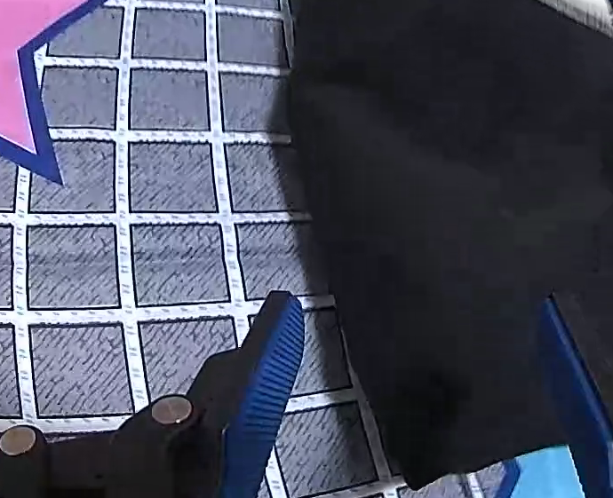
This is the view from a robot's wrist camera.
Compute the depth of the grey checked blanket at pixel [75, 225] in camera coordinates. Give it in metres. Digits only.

0.201

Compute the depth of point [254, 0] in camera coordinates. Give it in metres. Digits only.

0.266

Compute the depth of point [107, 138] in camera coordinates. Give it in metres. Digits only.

0.216

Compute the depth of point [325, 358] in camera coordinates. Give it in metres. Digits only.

0.213

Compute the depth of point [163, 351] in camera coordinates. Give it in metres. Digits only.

0.195

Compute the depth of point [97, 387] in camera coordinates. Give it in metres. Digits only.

0.183

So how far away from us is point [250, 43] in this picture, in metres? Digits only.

0.254

